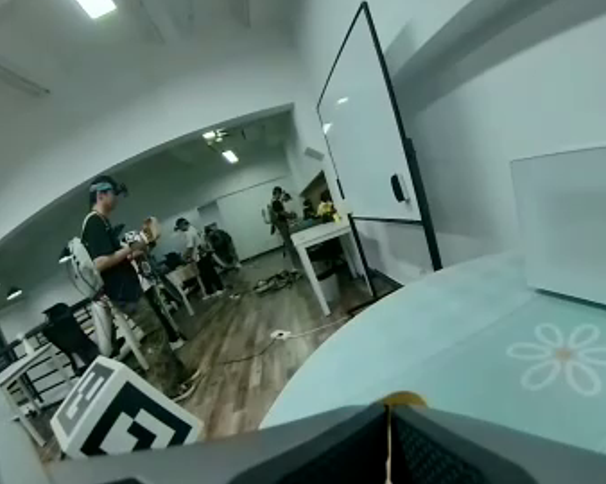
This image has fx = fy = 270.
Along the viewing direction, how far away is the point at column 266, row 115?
2.990 meters.
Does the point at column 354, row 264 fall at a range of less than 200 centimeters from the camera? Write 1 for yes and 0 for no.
0
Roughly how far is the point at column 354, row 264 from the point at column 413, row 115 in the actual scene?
I'd say 2.029 meters.
